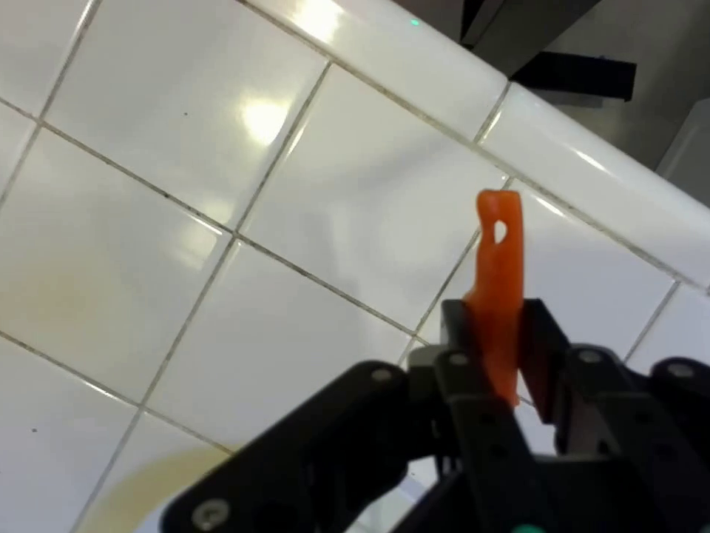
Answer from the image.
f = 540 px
What's the camera's distance to point (216,374)? Reply in plain English. -> Looks like 31 cm.
Estimate the distance from the camera to point (375,155). Reply in plain English. -> About 29 cm from the camera.
From where this photo was taken, how far away is point (200,468)? Reply in plain English. -> About 32 cm.
I want to know how far point (68,371) is from the camera. Reply in plain English. -> It's about 31 cm away.
So how far away from us is point (68,401) in this picture? Reply in plain English. -> It's about 31 cm away.
Give me the range from the camera to point (126,349). Reply in plain English. -> Its depth is about 31 cm.
